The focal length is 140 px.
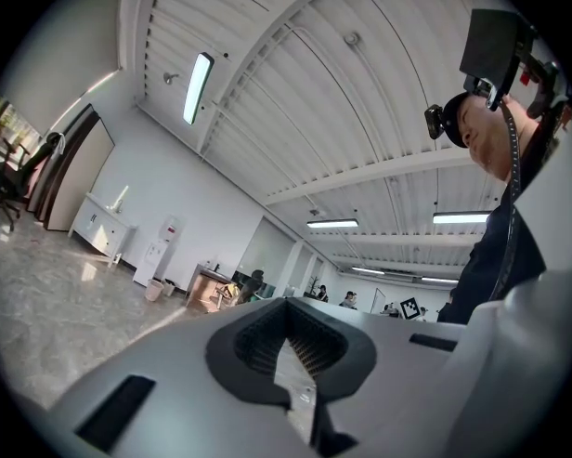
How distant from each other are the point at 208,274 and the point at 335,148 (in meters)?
2.977

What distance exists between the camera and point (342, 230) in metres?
3.644

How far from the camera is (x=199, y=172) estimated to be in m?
2.756

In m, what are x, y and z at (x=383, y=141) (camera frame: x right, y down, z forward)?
(1.161, -1.048, 1.317)

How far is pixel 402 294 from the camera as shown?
3.607 m

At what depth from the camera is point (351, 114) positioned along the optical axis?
1221mm

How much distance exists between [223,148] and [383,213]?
3453mm

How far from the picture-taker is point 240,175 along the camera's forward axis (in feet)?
10.425

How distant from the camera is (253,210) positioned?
144.87 inches

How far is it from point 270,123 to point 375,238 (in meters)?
3.292

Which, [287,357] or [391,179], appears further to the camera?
[287,357]

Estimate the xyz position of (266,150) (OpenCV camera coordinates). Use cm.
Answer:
(-32.8, -135.0, 222.2)

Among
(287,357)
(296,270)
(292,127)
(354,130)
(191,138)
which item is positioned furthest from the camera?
(296,270)

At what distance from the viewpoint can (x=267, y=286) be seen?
13.318 ft

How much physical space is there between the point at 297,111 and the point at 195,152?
257.5cm

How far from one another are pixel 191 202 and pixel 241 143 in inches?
64.73

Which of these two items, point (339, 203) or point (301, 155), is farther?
point (339, 203)

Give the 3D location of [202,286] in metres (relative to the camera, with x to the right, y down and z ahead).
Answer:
(-1.547, 1.074, 2.274)

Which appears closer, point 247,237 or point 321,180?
point 321,180

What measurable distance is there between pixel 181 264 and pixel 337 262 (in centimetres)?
488.0

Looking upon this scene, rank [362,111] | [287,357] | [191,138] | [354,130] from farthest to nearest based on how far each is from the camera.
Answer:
1. [191,138]
2. [287,357]
3. [354,130]
4. [362,111]

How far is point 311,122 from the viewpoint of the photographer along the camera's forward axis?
149.9 centimetres

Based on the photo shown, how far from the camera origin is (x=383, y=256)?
3.885 metres
